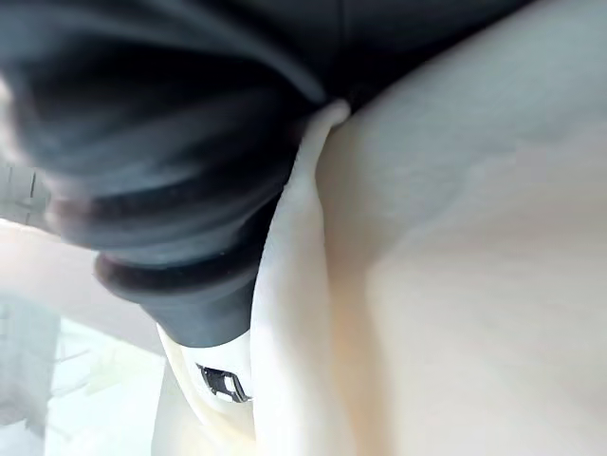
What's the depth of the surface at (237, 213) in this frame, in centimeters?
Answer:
7.3 centimetres
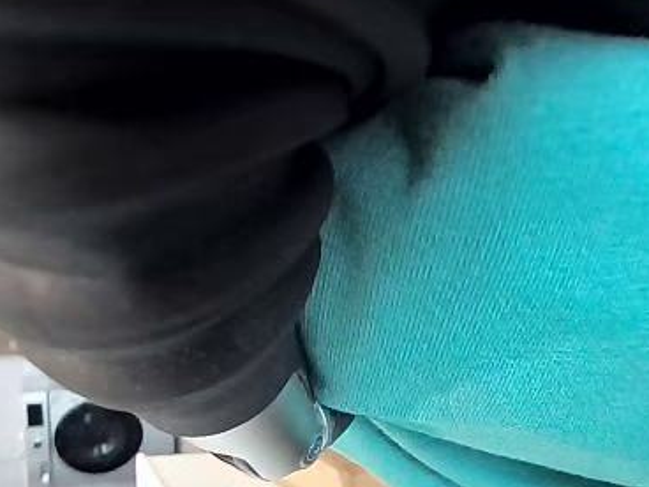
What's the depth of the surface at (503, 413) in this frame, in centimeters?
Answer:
7.5 centimetres
